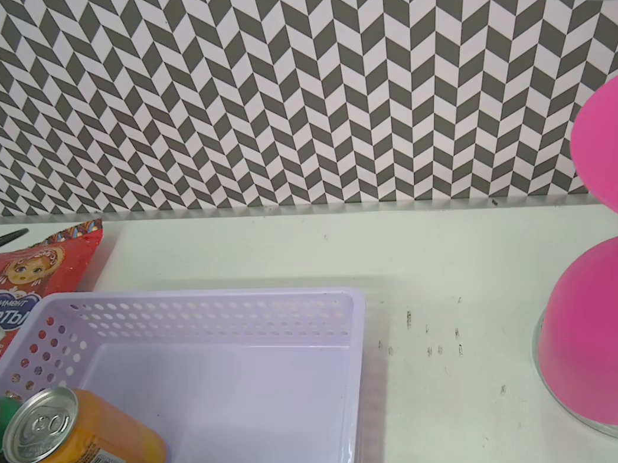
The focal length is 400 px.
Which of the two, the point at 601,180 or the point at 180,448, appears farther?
the point at 180,448

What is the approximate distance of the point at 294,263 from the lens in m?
0.49

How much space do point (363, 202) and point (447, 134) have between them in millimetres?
136

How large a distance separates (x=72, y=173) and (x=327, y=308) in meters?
0.45

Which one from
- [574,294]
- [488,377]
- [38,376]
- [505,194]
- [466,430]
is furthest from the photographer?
[505,194]

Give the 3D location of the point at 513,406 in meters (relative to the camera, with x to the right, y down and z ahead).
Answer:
(0.186, 0.148, 0.328)

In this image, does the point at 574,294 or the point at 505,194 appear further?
the point at 505,194

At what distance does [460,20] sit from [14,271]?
22.51 inches

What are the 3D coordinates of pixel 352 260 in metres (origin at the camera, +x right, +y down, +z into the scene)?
(0.056, 0.036, 0.481)

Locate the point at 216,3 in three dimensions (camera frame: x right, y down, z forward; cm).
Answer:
(-8.8, -20.5, 43.4)

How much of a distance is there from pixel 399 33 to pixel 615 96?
1.024ft

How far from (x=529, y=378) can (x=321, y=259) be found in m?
0.26

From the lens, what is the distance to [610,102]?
0.458 feet

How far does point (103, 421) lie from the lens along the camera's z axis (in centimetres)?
29.8

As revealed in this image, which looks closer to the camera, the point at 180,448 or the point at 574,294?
the point at 574,294

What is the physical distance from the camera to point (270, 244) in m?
0.53

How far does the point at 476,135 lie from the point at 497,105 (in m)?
0.04

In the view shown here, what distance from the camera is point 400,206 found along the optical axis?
54.0cm

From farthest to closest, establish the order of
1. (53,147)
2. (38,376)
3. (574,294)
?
(53,147)
(38,376)
(574,294)

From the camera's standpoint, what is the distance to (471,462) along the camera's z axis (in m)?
0.30

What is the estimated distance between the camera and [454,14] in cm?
40.2

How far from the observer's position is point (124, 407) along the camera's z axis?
0.40m

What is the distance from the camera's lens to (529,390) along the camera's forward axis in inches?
13.17
